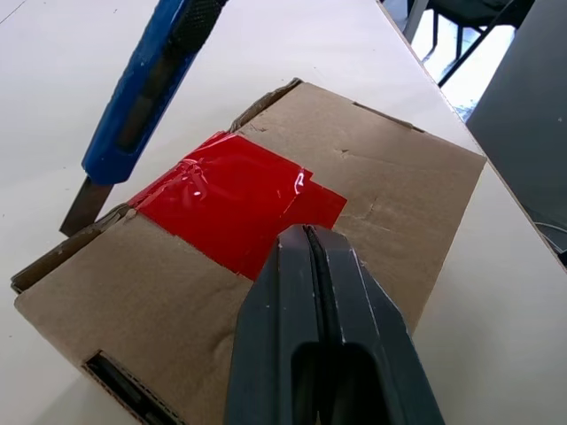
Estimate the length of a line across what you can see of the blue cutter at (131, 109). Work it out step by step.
Actual span ~ 1.4 cm
Endpoints: (110, 99), (157, 123)
Span in pixels = sqrt((157 - 110)**2 + (123 - 99)**2) = 53 px
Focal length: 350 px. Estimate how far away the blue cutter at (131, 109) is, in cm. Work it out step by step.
Depth = focal length * actual span / span in pixels = 350 * 1.4 / 53 = 9.2 cm
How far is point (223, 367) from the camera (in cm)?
7.9
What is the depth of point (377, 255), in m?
0.109
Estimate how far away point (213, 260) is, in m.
0.100
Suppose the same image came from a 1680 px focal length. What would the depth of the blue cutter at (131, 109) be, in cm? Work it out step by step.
Depth = focal length * actual span / span in pixels = 1680 * 1.4 / 53 = 44.4 cm
